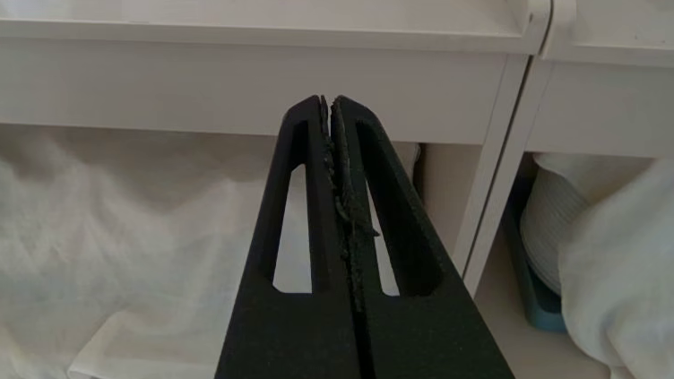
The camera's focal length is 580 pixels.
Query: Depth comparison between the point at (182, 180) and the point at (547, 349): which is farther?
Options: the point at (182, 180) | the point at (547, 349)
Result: the point at (547, 349)
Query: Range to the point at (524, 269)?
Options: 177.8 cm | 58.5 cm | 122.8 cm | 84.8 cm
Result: 84.8 cm
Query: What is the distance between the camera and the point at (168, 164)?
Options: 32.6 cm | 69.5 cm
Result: 69.5 cm
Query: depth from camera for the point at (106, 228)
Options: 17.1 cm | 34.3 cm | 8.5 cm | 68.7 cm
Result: 68.7 cm
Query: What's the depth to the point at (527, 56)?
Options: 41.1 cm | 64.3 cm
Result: 41.1 cm
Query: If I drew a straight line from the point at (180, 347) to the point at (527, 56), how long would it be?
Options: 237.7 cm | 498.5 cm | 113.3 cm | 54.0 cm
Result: 54.0 cm
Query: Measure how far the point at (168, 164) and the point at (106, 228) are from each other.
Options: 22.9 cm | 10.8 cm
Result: 10.8 cm
